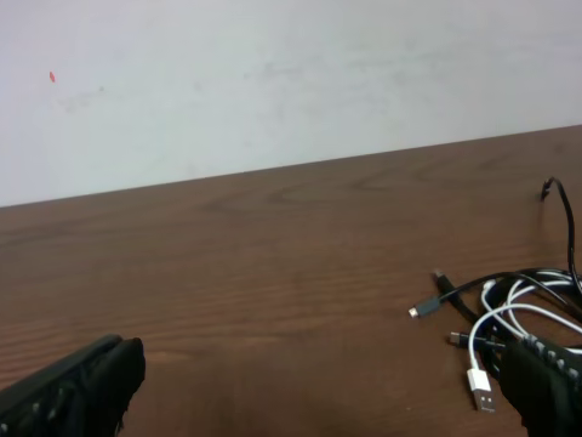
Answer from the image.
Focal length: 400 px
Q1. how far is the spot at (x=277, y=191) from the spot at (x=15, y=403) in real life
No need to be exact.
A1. About 19 inches apart.

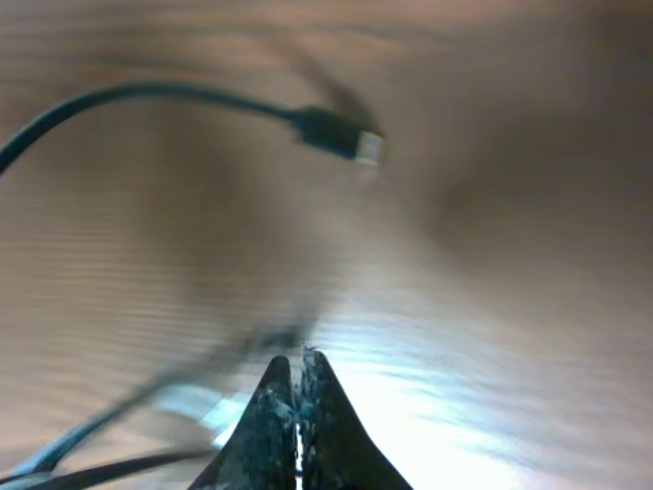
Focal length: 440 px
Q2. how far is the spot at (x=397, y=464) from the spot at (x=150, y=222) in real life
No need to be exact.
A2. About 6 inches apart.

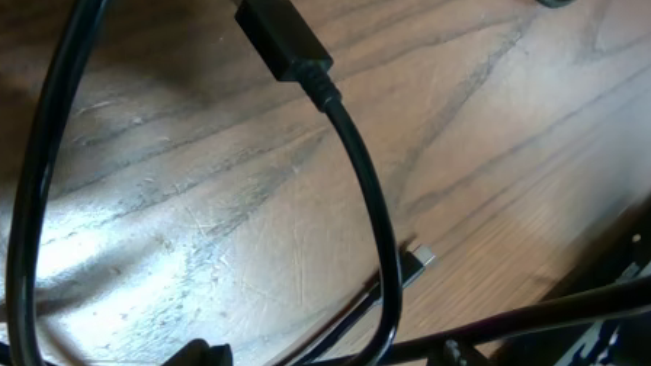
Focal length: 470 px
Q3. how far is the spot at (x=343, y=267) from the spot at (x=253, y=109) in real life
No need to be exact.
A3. About 3 inches apart.

